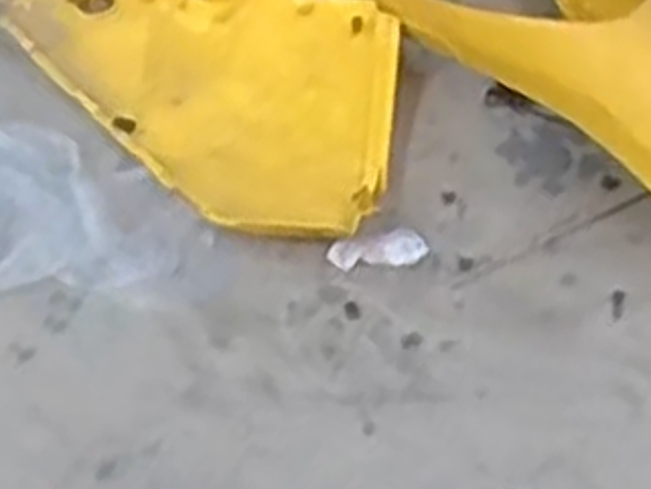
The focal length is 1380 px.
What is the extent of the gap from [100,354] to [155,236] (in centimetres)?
13.7

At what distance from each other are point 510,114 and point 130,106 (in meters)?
0.387

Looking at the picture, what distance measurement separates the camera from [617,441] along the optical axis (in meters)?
1.117

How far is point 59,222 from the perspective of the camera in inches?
49.06

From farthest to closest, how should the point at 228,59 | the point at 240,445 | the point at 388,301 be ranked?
the point at 228,59 > the point at 388,301 > the point at 240,445

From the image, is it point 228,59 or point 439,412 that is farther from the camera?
point 228,59

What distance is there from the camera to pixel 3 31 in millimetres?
1429

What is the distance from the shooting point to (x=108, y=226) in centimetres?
124.1

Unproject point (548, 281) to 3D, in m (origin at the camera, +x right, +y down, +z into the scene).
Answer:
(0.199, 0.033, 1.226)

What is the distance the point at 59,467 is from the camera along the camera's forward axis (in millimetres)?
1071

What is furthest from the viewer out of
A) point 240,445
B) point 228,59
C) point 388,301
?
point 228,59

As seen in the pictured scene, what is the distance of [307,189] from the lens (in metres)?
1.347

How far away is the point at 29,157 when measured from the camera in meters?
1.307

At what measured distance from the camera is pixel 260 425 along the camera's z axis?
111.0cm

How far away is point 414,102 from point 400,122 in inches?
1.05

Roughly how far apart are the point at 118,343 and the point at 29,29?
0.433 meters

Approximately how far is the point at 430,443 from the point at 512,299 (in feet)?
0.587

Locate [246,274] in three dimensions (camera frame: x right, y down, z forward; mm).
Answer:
(-69, 27, 1213)

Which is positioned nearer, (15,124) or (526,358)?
(526,358)

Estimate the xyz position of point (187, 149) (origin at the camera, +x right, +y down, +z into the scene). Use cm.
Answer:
(-14.0, -9.7, 140.0)

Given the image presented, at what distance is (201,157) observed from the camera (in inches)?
54.90

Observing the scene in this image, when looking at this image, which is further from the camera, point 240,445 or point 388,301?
point 388,301

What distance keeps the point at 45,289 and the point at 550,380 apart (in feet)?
1.434
